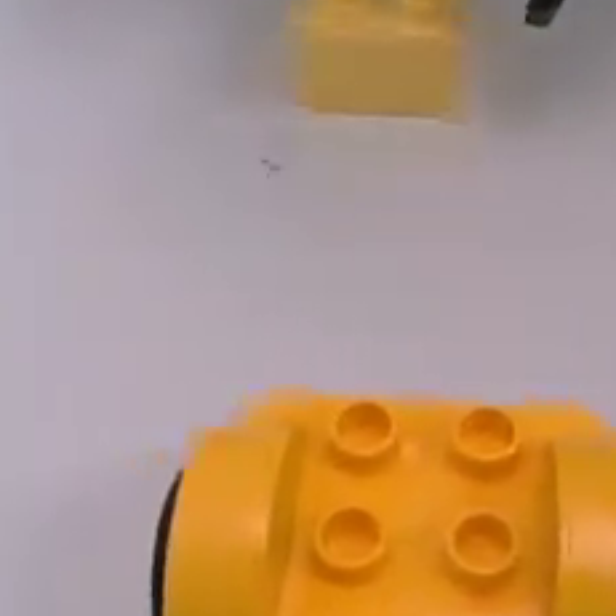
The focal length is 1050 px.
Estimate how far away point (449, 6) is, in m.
0.202
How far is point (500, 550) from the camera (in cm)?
12.8
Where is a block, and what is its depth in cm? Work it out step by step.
Position in the image: (377, 17)
Opposite edges: (292, 22), (465, 27)
Apparent span = sqrt((465 - 292)^2 + (27 - 22)^2) = 173 px
Real span: about 3.3 cm
Distance from the camera = focal length * real span / apparent span = 1050 * 3.3 / 173 = 20.0 cm
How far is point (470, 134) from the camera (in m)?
0.211
